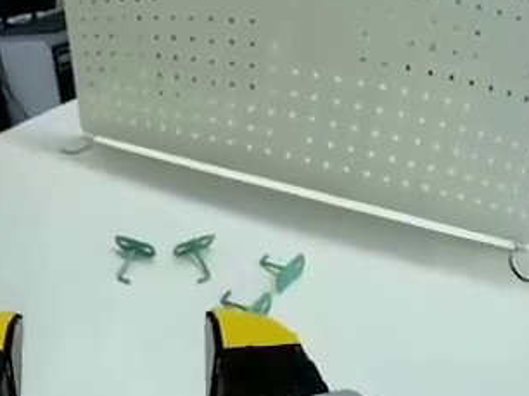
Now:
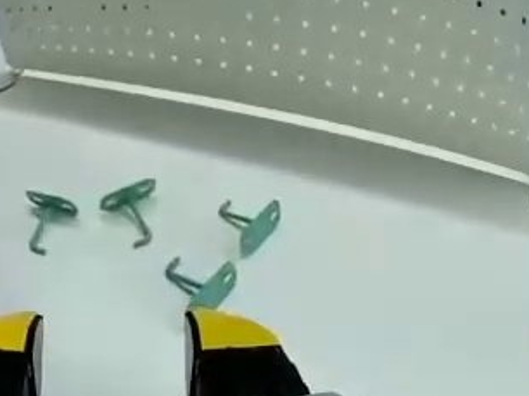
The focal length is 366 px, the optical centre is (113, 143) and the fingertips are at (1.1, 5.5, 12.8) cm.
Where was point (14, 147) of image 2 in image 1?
[94, 202]
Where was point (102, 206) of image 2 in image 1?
[175, 252]
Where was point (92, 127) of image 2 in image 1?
[153, 190]
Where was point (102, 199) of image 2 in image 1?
[175, 247]
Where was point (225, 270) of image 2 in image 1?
[263, 300]
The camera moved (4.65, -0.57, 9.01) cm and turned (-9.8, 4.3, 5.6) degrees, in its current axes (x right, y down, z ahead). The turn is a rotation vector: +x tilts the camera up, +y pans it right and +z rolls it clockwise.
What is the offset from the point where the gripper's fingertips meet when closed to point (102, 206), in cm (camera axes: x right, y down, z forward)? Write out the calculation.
In image 1: (175, 252)
Lens distortion: small
With the camera's turn undone = (175, 252) rotated by (9.8, -4.3, -5.6) degrees = (152, 181)
Shift in x = 152 − 102 = 50 px
Pixels from centre = 152 − 113 = 39 px
Depth = (focal length × move right − pixels from centre × move ahead) / shift = (366 × 4.65 − 39 × 9.01) / 50 = (1701.9 − 351.39) / 50 = 1350.51 / 50 = 27.0 cm
Right of the camera = (x − centre x) × depth / focal length = (102 − 113) × 27.0 / 366 = -0.8 cm
Down from the camera = (y − centre y) × depth / focal length = (206 − 143) × 27.0 / 366 = 4.6 cm
From the fingertips = (right, down, depth) − fingertips = (-0.8, 4.6, 27.0) − (1.1, 5.5, 12.8) = (-1.9, -0.9, 14.2) cm
Between the fingers? no
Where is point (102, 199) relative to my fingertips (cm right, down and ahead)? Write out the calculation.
In image 1: (175, 247)
Lens distortion: small
With the camera's turn undone = (175, 247) rotated by (9.8, -4.3, -5.6) degrees = (152, 176)
Shift in x = 152 − 102 = 50 px
Pixels from centre = 152 − 113 = 39 px
Depth = (focal length × move right − pixels from centre × move ahead) / shift = (366 × 4.65 − 39 × 9.01) / 50 = (1701.9 − 351.39) / 50 = 1350.51 / 50 = 27.0 cm
Right of the camera = (x − centre x) × depth / focal length = (102 − 113) × 27.0 / 366 = -0.8 cm
Down from the camera = (y − centre y) × depth / focal length = (199 − 143) × 27.0 / 366 = 4.1 cm
From the fingertips = (right, down, depth) − fingertips = (-0.8, 4.1, 27.0) − (1.1, 5.5, 12.8) = (-1.9, -1.4, 14.2) cm
Between the fingers? no
